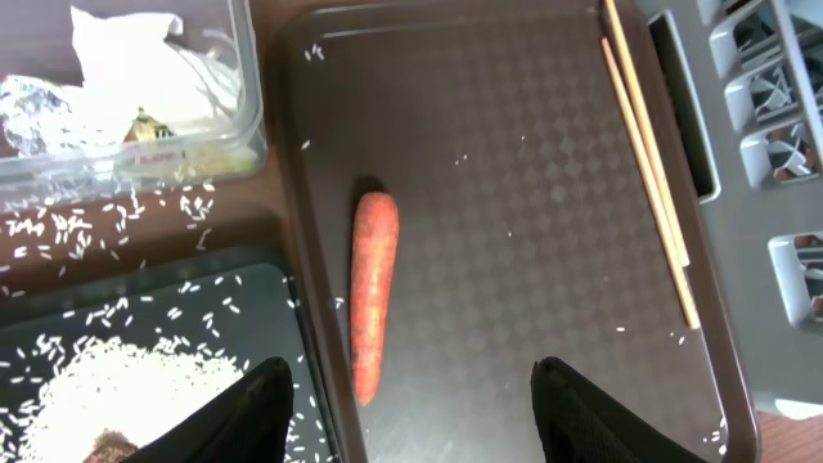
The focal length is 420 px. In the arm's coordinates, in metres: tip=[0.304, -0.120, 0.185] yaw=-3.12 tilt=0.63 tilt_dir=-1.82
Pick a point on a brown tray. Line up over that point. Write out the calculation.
Brown tray: at (453, 109)
Spot straight below the gripper: (361, 324)
Error right in the image ≈ 0.064 m
Error up in the image ≈ 0.154 m
Image right, in the arm's axes = (cos(yaw), sin(yaw)) = (cos(-3.12), sin(-3.12)) = (-1.000, -0.022)
Image up, in the arm's axes = (-sin(yaw), cos(yaw)) = (0.022, -1.000)
Move = error right · image right + error up · image up = 0.064 · (-1.000, -0.022) + 0.154 · (0.022, -1.000) = (-0.061, -0.155) m
Goal = tip + move = (0.304, -0.120) + (-0.061, -0.155) = (0.243, -0.275) m
Distance to move = √((-0.061)² + (-0.155)²) = 0.167 m
Lined up before moving (within 0.02 m)? 0.167 ≥ 0.02, so no
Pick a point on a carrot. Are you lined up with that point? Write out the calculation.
Carrot: at (376, 217)
Spot straight below the gripper: (361, 324)
Error right in the image ≈ 0.007 m
Error up in the image ≈ 0.066 m
Image right, in the arm's axes = (cos(yaw), sin(yaw)) = (cos(-3.12), sin(-3.12)) = (-1.000, -0.022)
Image up, in the arm's axes = (-sin(yaw), cos(yaw)) = (0.022, -1.000)
Move = error right · image right + error up · image up = 0.007 · (-1.000, -0.022) + 0.066 · (0.022, -1.000) = (-0.006, -0.066) m
Goal = tip + move = (0.304, -0.120) + (-0.006, -0.066) = (0.298, -0.186) m
Distance to move = √((-0.006)² + (-0.066)²) = 0.066 m
Lined up (within 0.02 m)? 0.066 ≥ 0.02, so no
